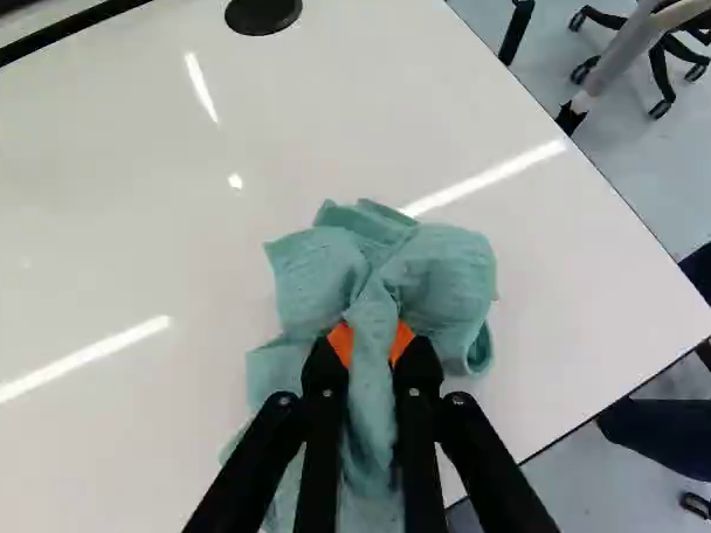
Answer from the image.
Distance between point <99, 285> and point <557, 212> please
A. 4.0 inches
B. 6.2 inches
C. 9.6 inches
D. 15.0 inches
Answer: D
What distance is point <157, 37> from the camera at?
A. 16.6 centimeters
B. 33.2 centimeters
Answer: B
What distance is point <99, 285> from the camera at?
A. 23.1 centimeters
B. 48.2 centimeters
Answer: A
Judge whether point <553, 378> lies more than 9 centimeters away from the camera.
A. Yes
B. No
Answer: A
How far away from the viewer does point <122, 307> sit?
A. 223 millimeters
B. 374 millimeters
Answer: A
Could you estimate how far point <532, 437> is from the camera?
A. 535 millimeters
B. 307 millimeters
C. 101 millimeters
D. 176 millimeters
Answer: D
